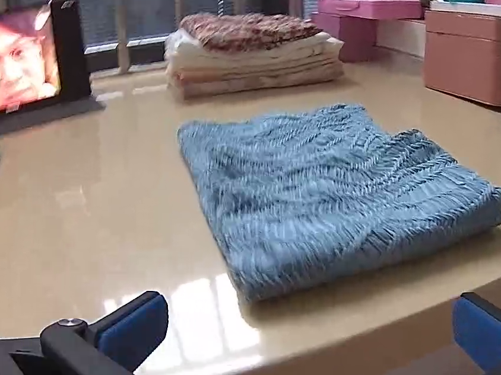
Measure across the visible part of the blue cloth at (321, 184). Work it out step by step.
Physical size ~ 18.3 cm
Edge pixels: (205, 217), (443, 150)
Apparent size = sqrt((443 - 205)**2 + (217 - 150)**2) = 247 px
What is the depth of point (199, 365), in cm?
19.4
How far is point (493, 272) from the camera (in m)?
0.257
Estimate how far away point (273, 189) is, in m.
0.293
